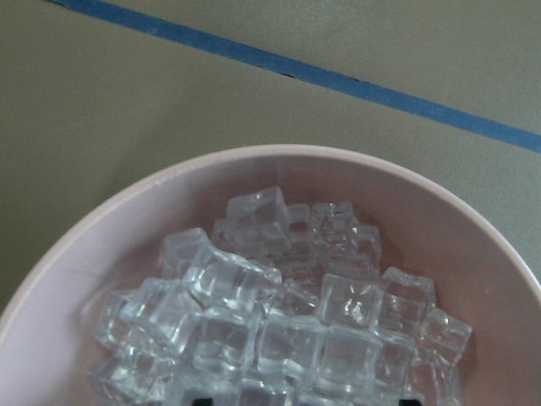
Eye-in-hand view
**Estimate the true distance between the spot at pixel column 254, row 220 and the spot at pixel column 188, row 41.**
about 116mm

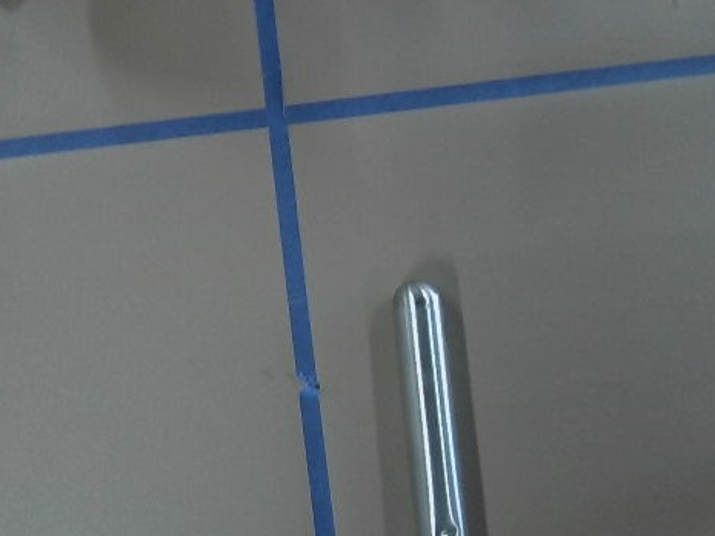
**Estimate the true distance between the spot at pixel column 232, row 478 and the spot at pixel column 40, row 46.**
about 240mm

